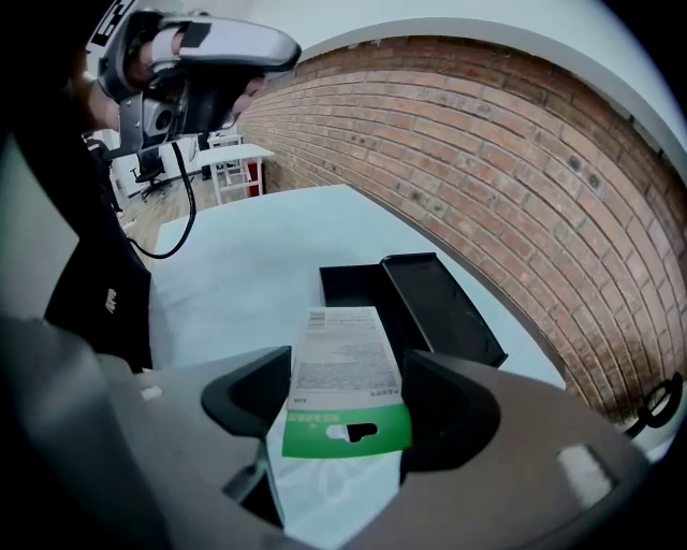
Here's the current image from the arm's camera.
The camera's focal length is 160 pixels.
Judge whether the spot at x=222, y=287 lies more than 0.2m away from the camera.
Yes.
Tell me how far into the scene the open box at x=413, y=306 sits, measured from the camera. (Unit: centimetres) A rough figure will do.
About 23cm.
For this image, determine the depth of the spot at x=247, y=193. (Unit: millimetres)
1666mm.
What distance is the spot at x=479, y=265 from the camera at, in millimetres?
Estimated at 451mm.
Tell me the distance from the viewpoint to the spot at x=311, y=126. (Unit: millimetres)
I'd estimate 787mm.
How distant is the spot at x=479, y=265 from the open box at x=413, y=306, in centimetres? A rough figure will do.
Around 41cm, point to point.
